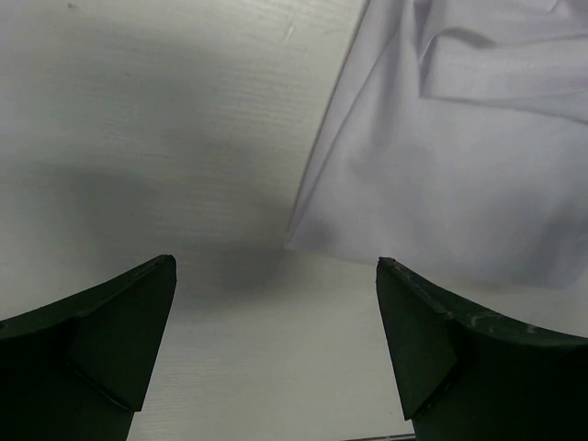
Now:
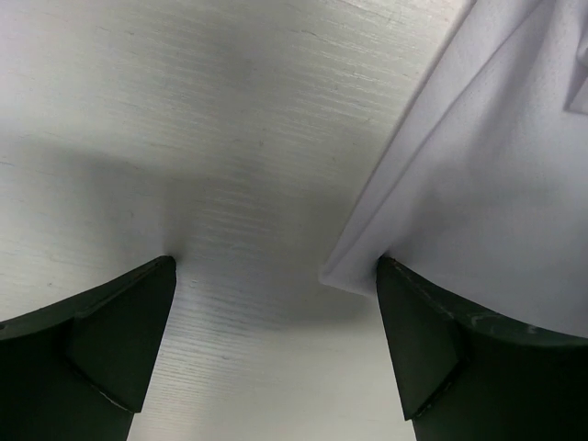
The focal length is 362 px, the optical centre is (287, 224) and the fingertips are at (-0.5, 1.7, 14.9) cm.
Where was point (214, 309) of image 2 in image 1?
[193, 288]
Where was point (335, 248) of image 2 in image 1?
[292, 218]
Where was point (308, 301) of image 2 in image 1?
[276, 267]
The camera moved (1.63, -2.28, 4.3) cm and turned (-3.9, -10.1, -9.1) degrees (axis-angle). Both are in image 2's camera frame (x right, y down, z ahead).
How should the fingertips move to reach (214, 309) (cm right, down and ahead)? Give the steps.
Match in image 1: (193, 288)
Lens distortion: small
Corrected for the turn = (193, 288) rotated by (3.9, 10.1, 9.1) degrees = (252, 251)
Parallax in y = 251 − 309 = -58 px
Pixels from centre = 251 − 224 = 27 px
Depth = (focal length × move down − pixels from centre × move ahead) ÷ parallax = (362 × (-2.28) − 27 × 4.3) ÷ (-58) = (-825.36 − 116.1) ÷ (-58) = -941.46 ÷ (-58) = 16.2 cm
Right of the camera = (x − centre x) × depth ÷ focal length = (214 − 287) × 16.2 ÷ 362 = -3.3 cm
Down from the camera = (y − centre y) × depth ÷ focal length = (309 − 224) × 16.2 ÷ 362 = 3.8 cm
From the fingertips = (right, down, depth) − fingertips = (-3.3, 3.8, 16.2) − (-0.5, 1.7, 14.9) = (-2.8, 2.1, 1.3) cm
Between the fingers? no
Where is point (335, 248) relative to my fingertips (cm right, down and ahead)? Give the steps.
Match in image 1: (292, 218)
Lens distortion: small
Corrected for the turn = (292, 218) rotated by (3.9, 10.1, 9.1) degrees = (359, 199)
Parallax in y = 199 − 248 = -49 px
Pixels from centre = 199 − 224 = -25 px
Depth = (focal length × move down − pixels from centre × move ahead) ÷ parallax = (362 × (-2.28) − (-25) × 4.3) ÷ (-49) = (-825.36 − (-107.5)) ÷ (-49) = -717.86 ÷ (-49) = 14.7 cm
Right of the camera = (x − centre x) × depth ÷ focal length = (335 − 287) × 14.7 ÷ 362 = 1.9 cm
Down from the camera = (y − centre y) × depth ÷ focal length = (248 − 224) × 14.7 ÷ 362 = 1.0 cm
From the fingertips = (right, down, depth) − fingertips = (1.9, 1.0, 14.7) − (-0.5, 1.7, 14.9) = (2.4, -0.7, -0.2) cm
Between the fingers? maybe
